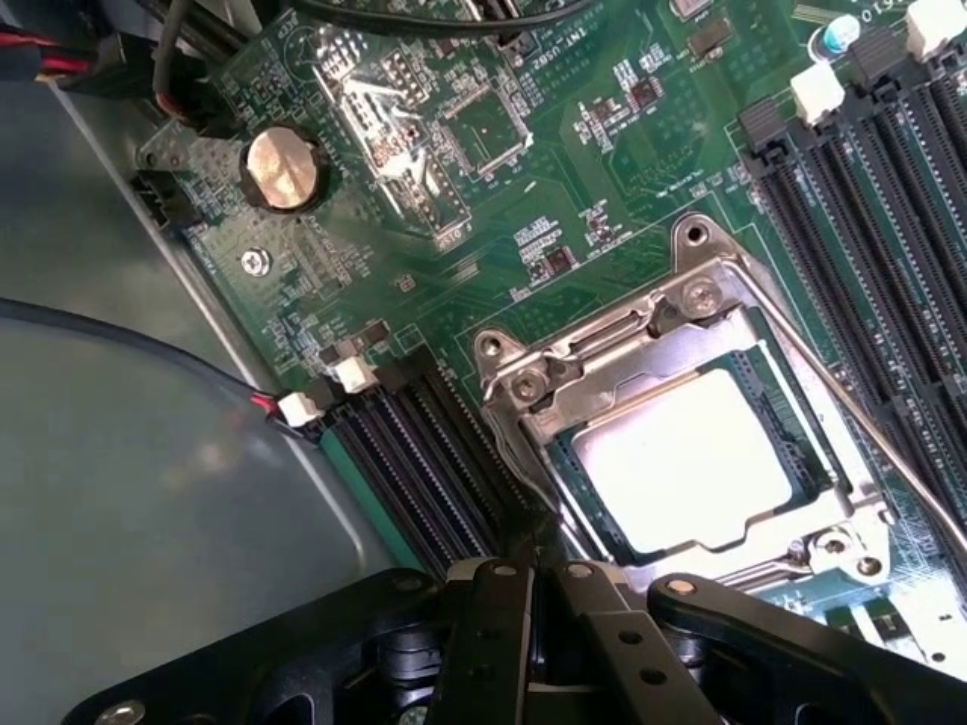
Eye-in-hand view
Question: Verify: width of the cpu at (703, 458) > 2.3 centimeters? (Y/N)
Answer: Y

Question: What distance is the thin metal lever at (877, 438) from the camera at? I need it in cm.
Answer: 13.5 centimeters

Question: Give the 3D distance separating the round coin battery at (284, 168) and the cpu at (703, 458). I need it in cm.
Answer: 12.7 centimeters

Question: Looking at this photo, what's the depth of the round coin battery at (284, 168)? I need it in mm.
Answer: 150 millimeters

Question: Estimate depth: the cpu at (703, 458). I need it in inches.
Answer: 5.6 inches

